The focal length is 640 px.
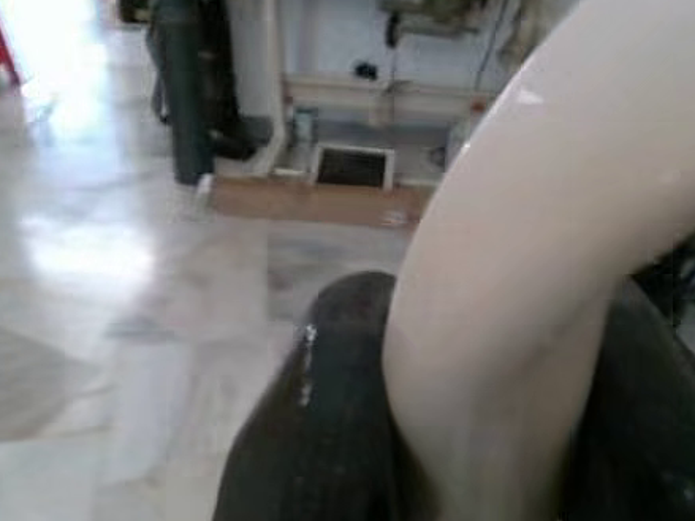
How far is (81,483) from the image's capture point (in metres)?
1.01

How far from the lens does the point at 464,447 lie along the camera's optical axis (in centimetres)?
6.1

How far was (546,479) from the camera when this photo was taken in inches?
2.58

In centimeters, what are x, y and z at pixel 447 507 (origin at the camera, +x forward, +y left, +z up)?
(6.8, -1.1, -2.7)

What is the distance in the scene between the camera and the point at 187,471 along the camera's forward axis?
1041 millimetres

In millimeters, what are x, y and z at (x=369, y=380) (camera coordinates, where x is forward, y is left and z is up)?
(67, -2, -13)

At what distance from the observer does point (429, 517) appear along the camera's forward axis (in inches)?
2.79

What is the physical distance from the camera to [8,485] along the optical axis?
100.3 cm

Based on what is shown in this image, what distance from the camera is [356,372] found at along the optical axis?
68 millimetres

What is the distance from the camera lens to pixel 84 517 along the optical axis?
960mm
